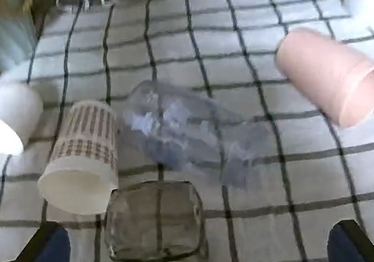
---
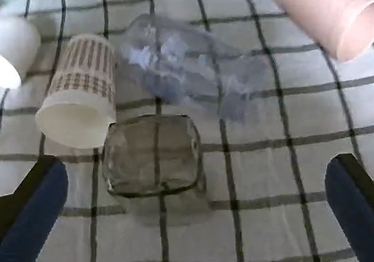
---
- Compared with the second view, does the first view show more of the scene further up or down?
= up
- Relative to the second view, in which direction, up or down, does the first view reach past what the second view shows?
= up
